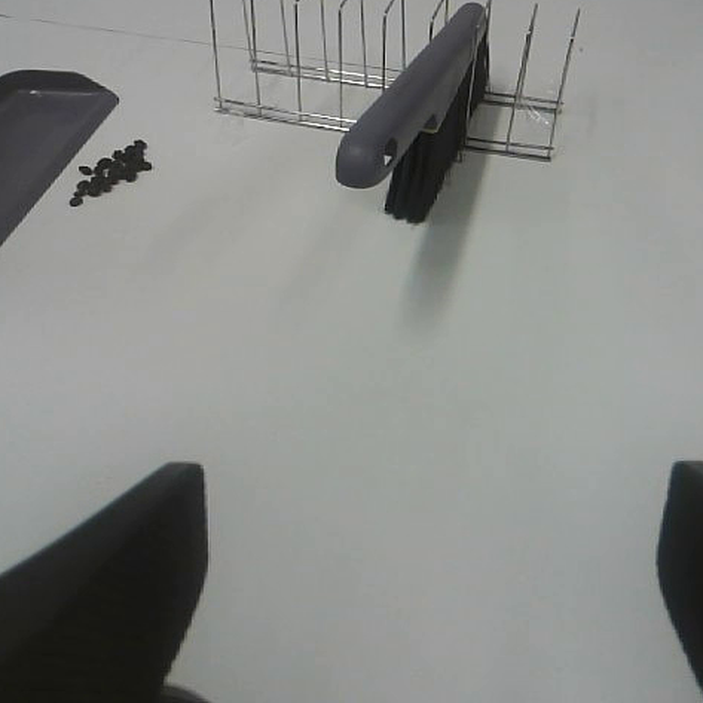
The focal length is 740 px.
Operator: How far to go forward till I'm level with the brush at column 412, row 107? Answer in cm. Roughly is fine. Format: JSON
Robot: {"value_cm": 36}
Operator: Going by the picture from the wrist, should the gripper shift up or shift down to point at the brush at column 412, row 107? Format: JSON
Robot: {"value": "up"}
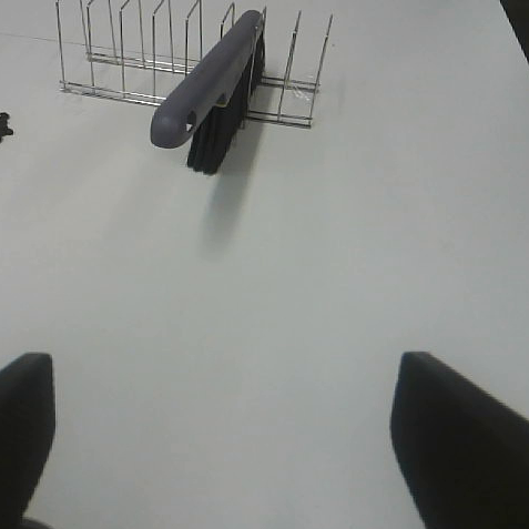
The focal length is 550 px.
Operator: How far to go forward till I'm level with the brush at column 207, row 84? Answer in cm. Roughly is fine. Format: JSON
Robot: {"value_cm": 36}
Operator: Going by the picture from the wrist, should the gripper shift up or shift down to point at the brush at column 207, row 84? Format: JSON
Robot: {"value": "up"}
